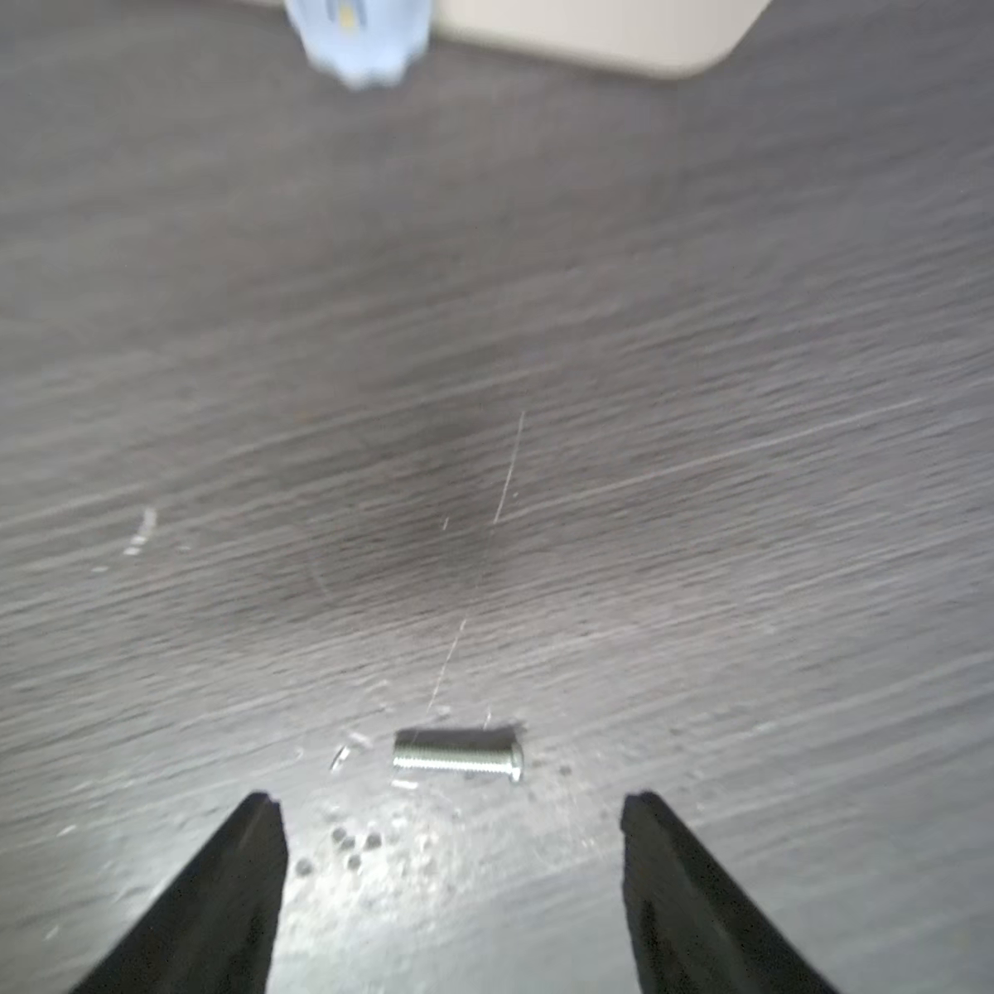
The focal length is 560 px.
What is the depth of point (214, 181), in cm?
12.9
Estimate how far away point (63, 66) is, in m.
0.125
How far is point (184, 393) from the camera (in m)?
0.131
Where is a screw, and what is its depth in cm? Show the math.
Position in the image: (422, 750)
Endpoints: (394, 746), (522, 761)
Size in the image = √((522 − 394)² + (761 − 746)²) = 129 px
Actual size ≈ 3.3 cm
Distance from the camera = focal length × actual size ÷ size in the image = 560 × 3.3 ÷ 129 = 14.3 cm
